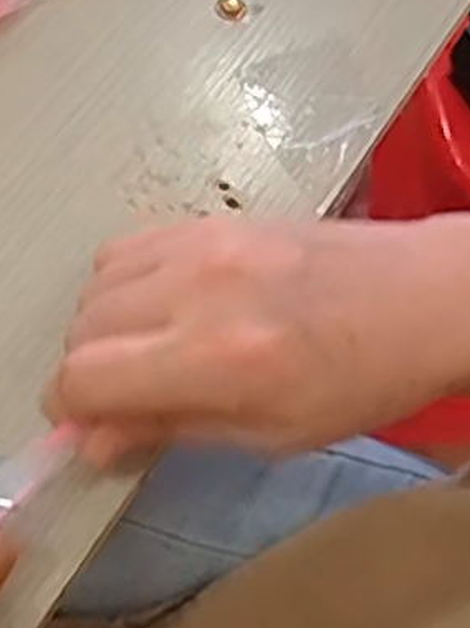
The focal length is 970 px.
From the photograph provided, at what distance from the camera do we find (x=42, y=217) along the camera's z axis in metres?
0.32

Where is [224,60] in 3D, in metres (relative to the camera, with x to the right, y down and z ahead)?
(-0.004, -0.093, 0.349)

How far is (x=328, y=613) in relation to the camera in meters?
0.35

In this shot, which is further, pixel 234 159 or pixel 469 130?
pixel 469 130

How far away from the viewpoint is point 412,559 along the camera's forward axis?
35.5 centimetres

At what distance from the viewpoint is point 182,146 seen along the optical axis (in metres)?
0.34

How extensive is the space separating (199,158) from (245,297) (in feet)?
0.32

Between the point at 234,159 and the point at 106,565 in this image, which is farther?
the point at 106,565

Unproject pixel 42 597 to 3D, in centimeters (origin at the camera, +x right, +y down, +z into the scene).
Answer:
(-5.3, 7.7, 27.9)

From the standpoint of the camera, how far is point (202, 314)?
0.818 feet

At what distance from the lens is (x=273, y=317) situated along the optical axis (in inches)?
9.88

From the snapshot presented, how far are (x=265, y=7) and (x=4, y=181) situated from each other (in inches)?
4.76

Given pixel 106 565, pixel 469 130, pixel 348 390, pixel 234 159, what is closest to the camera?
pixel 348 390

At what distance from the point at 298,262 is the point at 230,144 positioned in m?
0.09

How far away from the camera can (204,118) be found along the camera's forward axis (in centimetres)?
34.0

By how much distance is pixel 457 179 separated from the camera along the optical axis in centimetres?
66.2

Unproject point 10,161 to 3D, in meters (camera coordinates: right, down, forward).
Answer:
(-0.078, -0.053, 0.331)

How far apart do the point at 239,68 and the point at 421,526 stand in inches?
6.90

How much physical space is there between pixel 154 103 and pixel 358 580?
0.597 ft

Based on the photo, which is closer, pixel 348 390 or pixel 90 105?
pixel 348 390

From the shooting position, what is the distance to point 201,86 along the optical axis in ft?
1.13

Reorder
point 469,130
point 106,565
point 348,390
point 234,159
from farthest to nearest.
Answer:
point 469,130 → point 106,565 → point 234,159 → point 348,390

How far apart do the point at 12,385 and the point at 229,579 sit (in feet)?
0.40
